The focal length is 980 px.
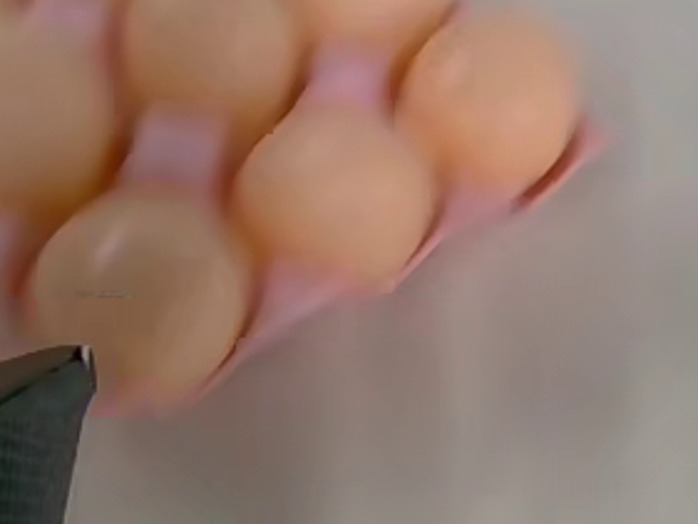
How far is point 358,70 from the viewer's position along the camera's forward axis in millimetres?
214

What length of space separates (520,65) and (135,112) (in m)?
0.08

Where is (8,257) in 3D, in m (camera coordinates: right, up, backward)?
(-0.063, 0.001, -0.183)

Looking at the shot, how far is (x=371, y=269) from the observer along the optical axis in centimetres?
18.6

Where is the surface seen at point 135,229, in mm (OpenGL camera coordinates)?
(-37, 6, -173)

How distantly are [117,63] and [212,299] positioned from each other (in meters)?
0.07

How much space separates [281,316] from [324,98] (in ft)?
0.17

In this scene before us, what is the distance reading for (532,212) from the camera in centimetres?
22.2

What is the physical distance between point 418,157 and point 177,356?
6.2cm

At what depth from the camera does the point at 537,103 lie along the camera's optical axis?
198 mm

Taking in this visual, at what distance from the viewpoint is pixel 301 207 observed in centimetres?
18.3

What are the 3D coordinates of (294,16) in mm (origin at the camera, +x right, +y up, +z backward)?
(-12, 55, -221)

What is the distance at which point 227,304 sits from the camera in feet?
0.57

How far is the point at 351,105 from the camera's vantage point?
7.81 inches

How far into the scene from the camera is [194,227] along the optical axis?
0.18 m

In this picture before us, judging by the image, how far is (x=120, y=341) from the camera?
6.58 inches
